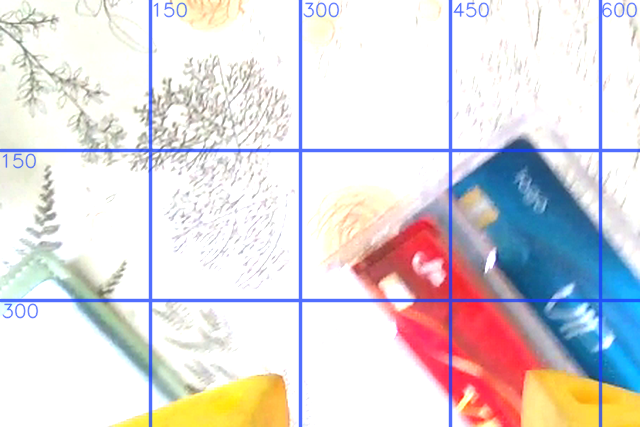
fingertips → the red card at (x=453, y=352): 7.7 cm
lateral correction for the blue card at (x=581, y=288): Right
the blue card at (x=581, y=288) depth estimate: 15.1 cm
